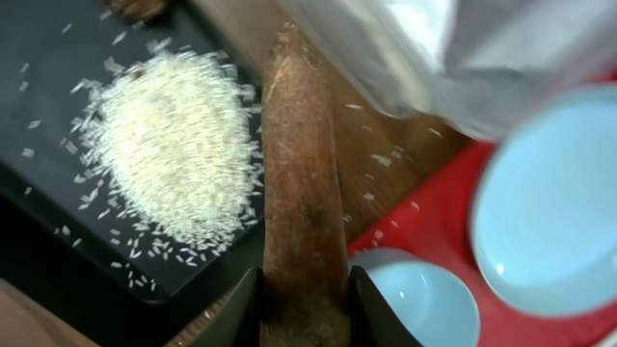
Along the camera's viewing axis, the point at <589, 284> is 10.5 in out.
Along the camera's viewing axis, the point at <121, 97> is 7.7 in out.
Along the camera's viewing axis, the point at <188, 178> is 8.3 in out.
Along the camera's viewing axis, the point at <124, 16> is 6.8 in out.
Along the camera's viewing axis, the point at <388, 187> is 9.3 in out.
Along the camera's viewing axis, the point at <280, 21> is 7.8 in out.
